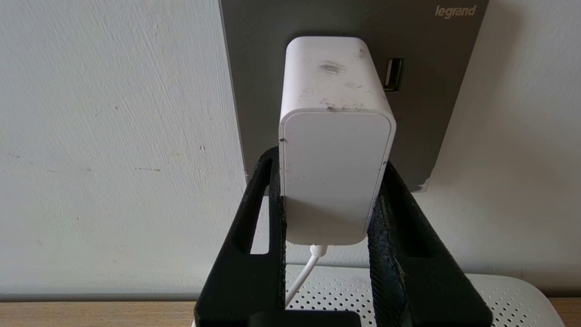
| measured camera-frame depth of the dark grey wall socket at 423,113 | 14 cm. |
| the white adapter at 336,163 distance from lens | 9 cm. |
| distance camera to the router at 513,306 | 19 cm. |
